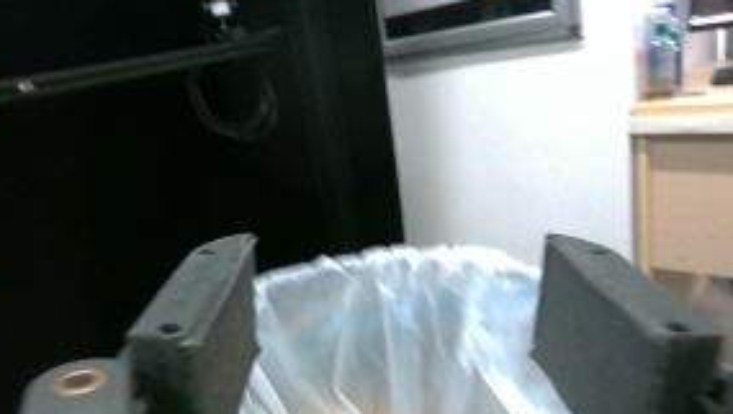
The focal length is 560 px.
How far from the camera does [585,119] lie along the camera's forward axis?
1.41 meters

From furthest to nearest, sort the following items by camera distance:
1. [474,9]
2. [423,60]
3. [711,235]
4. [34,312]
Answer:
[423,60] → [474,9] → [711,235] → [34,312]

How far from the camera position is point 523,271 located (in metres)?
0.31

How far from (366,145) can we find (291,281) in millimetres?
1197

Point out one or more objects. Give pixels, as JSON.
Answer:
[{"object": "crumpled clear liner bag", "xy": [412, 381]}]

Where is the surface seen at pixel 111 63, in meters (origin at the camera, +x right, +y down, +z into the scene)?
(-0.562, -0.317, 1.233)

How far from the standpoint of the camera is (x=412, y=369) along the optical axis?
1.158 feet

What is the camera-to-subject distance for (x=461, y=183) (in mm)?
1705

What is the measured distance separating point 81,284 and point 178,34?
2.083 ft

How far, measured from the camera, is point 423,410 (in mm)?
346

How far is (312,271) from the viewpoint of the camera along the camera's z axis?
14.53 inches

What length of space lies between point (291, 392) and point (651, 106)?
4.082 feet

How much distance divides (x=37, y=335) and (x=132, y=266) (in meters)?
0.26

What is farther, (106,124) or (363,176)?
(363,176)

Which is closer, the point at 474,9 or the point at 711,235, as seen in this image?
the point at 711,235

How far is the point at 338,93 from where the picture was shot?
4.848ft

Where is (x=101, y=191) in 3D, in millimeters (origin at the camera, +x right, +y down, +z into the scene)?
(-611, -35, 1274)

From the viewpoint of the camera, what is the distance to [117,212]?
1304 millimetres
